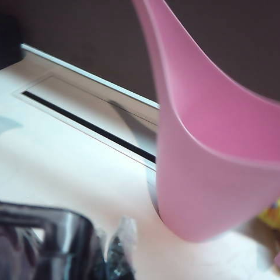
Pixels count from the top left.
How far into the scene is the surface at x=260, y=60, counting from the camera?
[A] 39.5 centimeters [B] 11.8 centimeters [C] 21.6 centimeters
[A] 39.5 centimeters
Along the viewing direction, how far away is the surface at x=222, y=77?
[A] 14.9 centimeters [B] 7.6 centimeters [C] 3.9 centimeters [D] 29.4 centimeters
[D] 29.4 centimeters
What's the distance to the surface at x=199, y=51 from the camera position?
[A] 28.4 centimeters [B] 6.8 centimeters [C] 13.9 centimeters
[A] 28.4 centimeters
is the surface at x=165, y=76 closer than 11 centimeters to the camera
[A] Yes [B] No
[B] No
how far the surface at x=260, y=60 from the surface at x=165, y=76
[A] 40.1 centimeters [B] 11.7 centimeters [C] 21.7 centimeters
[C] 21.7 centimeters
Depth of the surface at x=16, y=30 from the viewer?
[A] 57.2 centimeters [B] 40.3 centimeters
[A] 57.2 centimeters
